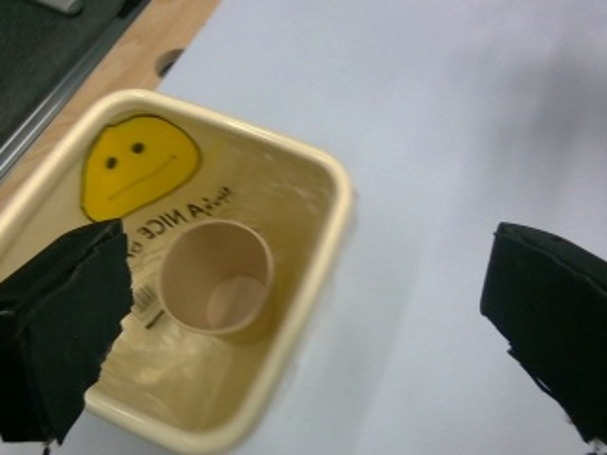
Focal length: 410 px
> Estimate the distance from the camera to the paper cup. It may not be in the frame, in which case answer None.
322 mm.
